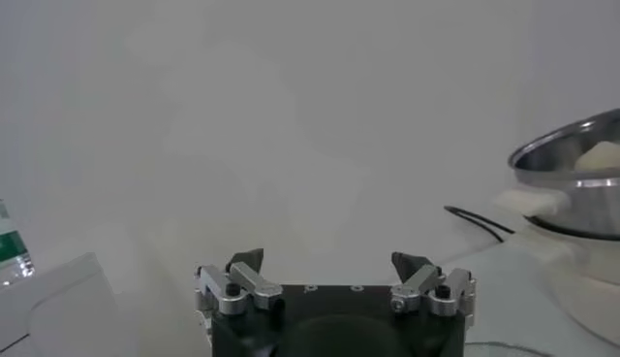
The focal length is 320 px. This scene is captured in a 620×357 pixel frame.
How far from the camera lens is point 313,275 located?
681mm

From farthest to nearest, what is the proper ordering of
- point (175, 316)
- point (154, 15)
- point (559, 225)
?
point (175, 316)
point (154, 15)
point (559, 225)

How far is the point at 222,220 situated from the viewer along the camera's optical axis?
649mm

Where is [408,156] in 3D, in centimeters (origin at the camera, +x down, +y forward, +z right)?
(-5.4, 64.2, 19.7)

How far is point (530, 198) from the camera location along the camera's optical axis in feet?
1.210

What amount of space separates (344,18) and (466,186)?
0.411 m

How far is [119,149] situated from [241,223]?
27.4cm

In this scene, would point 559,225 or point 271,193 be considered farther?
point 271,193

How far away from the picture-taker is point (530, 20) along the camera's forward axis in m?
0.598

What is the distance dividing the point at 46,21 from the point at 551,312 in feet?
3.162

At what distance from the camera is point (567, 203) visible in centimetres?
34.4

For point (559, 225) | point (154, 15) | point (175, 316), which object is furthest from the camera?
point (175, 316)

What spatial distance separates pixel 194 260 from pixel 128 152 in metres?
0.249

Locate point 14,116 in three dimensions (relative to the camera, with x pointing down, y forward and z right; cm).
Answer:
(-12.5, 59.6, -55.7)

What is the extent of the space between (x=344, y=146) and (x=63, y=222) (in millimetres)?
576

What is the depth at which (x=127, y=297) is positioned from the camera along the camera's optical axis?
65.5 cm

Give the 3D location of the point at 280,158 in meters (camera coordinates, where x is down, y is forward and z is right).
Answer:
(-0.050, 0.635, -0.059)

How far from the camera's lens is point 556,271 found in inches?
15.70

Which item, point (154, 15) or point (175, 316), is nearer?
point (154, 15)

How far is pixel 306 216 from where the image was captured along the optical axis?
25.86 inches

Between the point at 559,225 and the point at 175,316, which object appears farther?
the point at 175,316

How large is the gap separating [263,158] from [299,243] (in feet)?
0.619

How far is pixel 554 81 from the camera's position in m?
0.614
